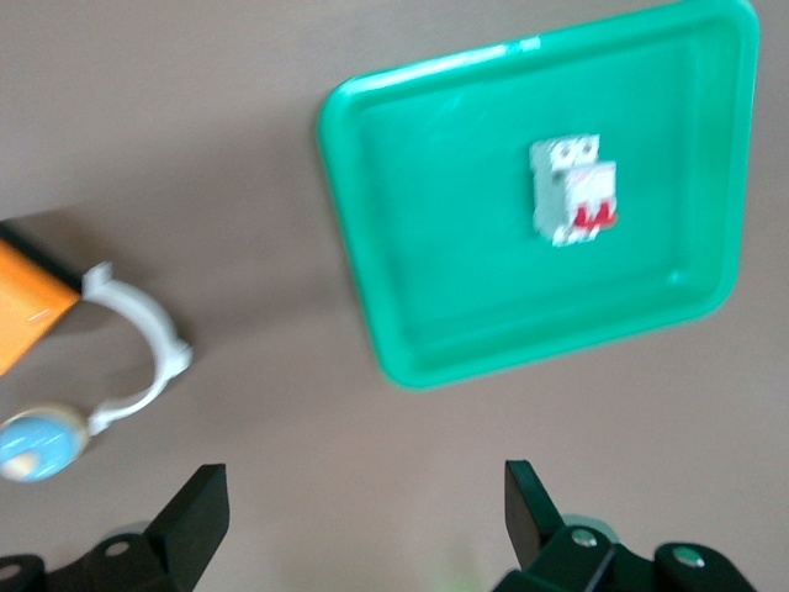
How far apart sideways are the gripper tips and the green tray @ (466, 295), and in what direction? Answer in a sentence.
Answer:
Centering the tool tip on the green tray @ (466, 295) calls for a sideways translation of 7.6 cm right.
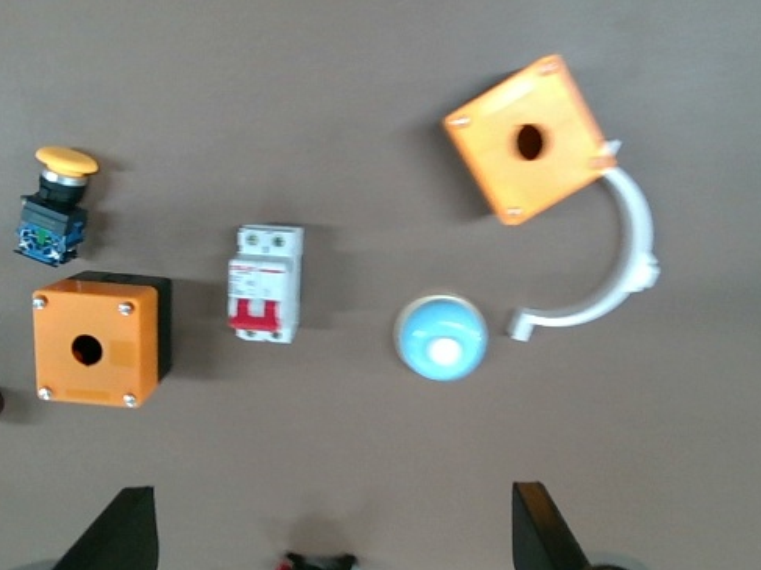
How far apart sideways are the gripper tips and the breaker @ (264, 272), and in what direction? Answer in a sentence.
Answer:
Centering the tool tip on the breaker @ (264, 272) calls for a sideways translation of 5.6 cm left.
